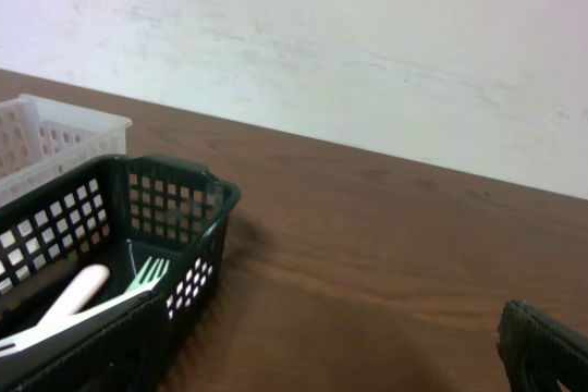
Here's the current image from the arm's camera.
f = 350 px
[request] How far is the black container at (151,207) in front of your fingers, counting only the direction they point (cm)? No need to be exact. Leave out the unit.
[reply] 21
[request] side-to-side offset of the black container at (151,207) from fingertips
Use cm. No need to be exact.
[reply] left 16
